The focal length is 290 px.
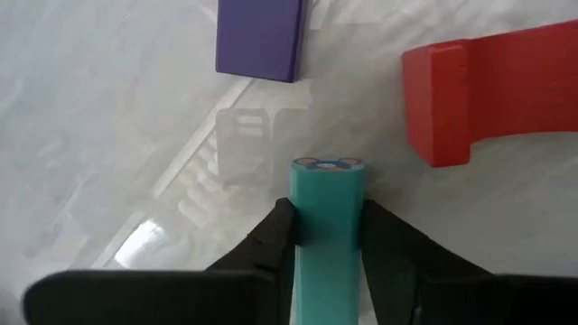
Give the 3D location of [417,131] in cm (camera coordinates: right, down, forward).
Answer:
(3.6, -1.0, 8.3)

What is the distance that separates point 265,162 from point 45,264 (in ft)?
0.422

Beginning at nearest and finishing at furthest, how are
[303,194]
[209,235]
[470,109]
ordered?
[470,109]
[303,194]
[209,235]

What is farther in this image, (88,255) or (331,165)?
(88,255)

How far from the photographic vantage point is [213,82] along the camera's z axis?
10.4cm

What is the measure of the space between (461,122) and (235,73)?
2.50 inches

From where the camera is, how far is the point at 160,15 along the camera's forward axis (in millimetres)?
99

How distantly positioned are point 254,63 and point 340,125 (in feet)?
0.118

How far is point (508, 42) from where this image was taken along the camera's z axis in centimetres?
7.3

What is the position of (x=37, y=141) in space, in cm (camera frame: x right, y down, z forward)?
(-10.8, -1.0, 12.3)

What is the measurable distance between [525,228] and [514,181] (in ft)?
0.063

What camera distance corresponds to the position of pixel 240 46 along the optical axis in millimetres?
87

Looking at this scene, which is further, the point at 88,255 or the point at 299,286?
the point at 88,255

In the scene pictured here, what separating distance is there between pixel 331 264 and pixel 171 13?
0.101 meters

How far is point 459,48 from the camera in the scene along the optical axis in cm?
6.3

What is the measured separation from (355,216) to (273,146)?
1.51 inches

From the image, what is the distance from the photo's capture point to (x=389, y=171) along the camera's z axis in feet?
0.343

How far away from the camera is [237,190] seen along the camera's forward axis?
11.6 cm

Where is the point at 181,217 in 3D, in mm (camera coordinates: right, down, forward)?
(-46, 22, 124)

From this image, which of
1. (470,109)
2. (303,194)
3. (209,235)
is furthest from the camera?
(209,235)

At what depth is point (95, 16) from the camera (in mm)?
103

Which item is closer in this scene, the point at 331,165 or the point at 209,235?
the point at 331,165

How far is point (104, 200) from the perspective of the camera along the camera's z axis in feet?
0.417
